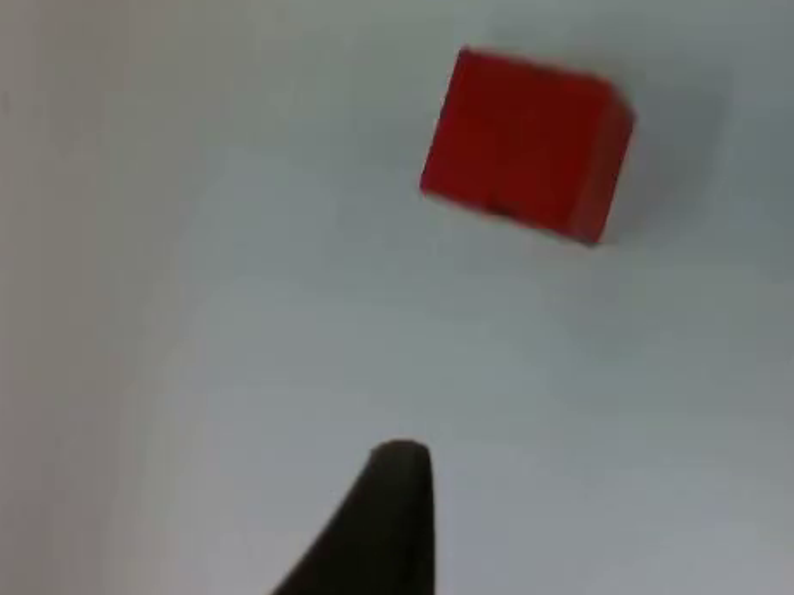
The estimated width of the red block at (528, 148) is 64 mm.
